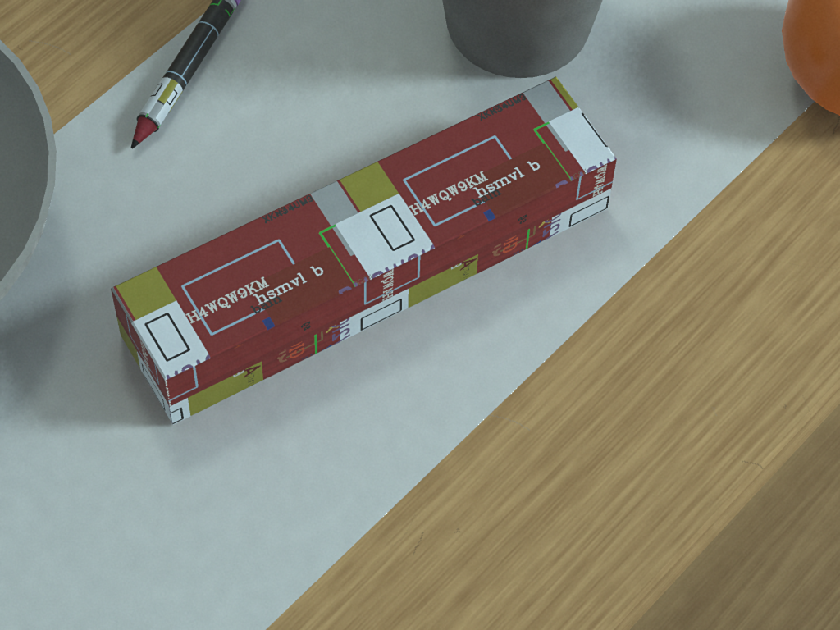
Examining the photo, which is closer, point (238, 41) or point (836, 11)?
point (836, 11)

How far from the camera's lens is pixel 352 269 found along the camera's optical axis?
0.854m

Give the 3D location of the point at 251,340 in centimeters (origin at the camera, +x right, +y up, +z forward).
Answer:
(-6.4, -1.0, 84.0)

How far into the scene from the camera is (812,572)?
1.839 metres

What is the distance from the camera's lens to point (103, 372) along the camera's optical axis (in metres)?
0.875

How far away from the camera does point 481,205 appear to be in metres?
0.869

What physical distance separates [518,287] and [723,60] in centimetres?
14.6

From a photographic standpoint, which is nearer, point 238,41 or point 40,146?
point 40,146

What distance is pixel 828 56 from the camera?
35.22 inches

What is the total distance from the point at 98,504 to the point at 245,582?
0.066m

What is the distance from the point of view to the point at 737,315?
893mm

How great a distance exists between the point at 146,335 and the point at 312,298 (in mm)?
65

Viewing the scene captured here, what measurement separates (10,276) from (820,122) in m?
0.348

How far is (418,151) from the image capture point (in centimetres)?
88.1

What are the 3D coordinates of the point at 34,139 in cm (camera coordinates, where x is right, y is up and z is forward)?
(-15.5, 7.0, 88.5)

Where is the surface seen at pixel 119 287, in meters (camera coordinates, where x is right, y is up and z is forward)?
(-0.116, 0.011, 0.848)

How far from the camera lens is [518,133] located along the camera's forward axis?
34.87 inches

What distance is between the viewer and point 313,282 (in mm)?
850

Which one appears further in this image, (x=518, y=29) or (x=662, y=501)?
(x=518, y=29)

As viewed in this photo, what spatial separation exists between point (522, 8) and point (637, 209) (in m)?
0.097

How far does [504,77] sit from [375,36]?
5.9 centimetres
